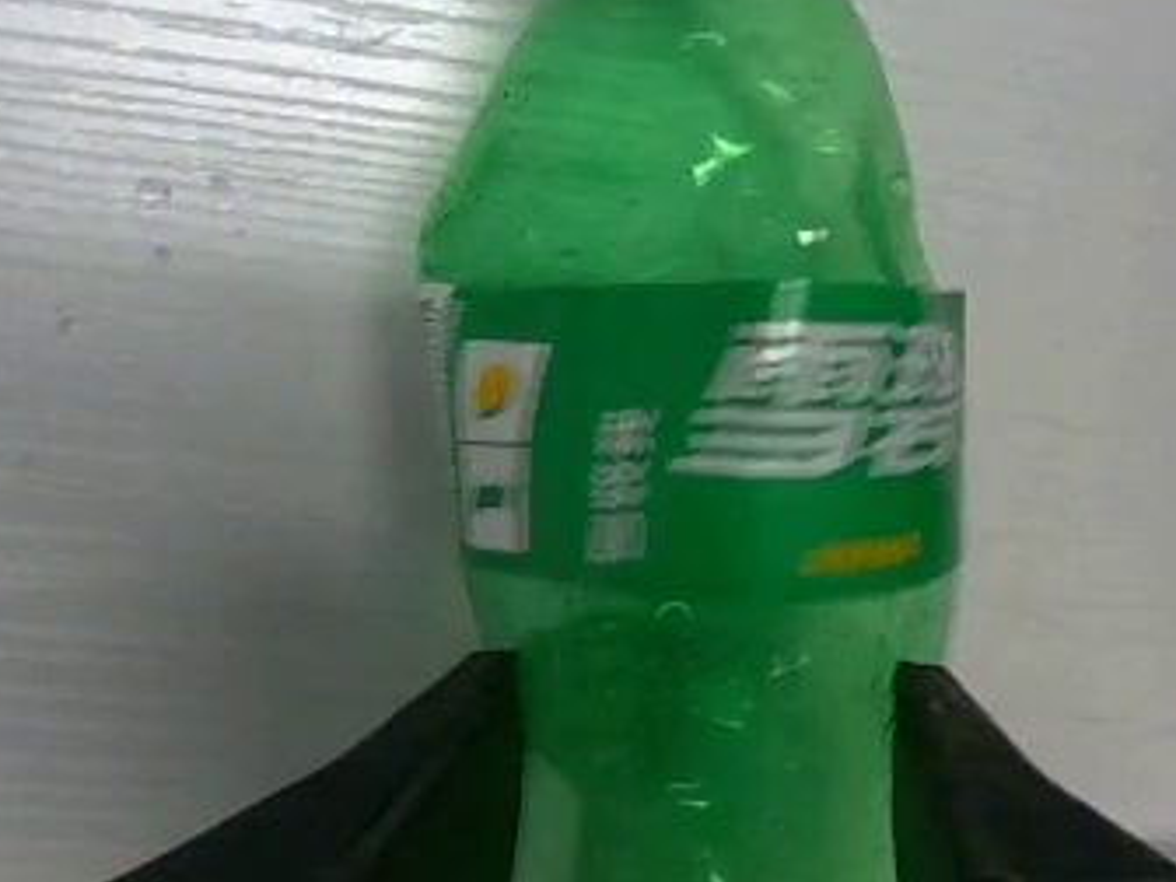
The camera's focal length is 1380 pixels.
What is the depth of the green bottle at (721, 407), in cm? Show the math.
Actual size: about 5.2 cm
Endpoints: (449, 407), (960, 407)
Size in the image = 960 - 449 = 511 px
Depth = focal length * actual size / size in the image = 1380 * 5.2 / 511 = 14.0 cm
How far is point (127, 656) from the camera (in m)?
0.174
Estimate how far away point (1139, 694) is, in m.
0.223
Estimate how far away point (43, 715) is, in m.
0.172
